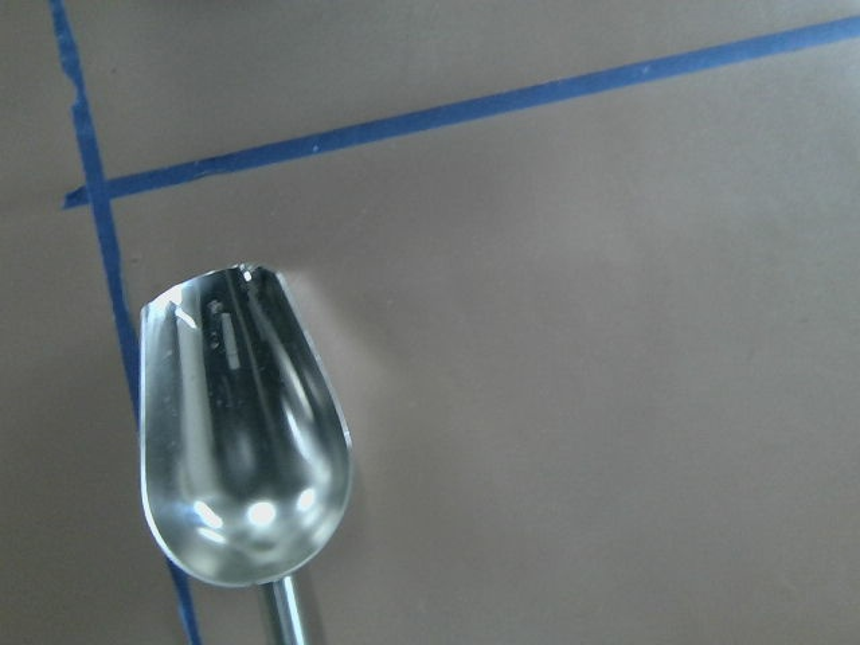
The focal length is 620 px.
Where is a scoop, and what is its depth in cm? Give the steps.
Position in the image: (246, 453)
Edge pixels: (245, 265), (245, 585)
Span in the image = 585 − 265 = 320 px
Real span ≈ 15.8 cm
Depth = focal length × real span / span in the image = 620 × 15.8 / 320 = 30.6 cm
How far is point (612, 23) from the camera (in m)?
0.311
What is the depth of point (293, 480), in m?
0.301
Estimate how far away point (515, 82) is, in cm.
31.3
